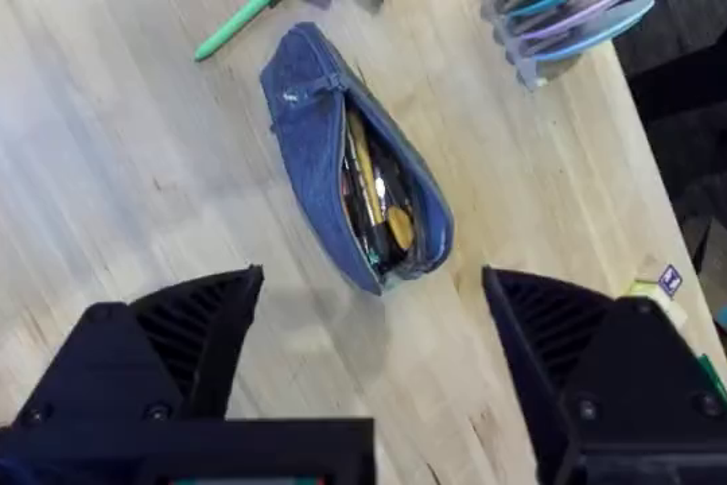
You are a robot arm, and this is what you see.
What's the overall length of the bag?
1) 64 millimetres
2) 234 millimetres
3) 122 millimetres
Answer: 2
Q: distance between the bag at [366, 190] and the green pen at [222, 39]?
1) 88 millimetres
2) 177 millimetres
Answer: 2
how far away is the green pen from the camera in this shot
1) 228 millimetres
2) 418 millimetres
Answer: 2
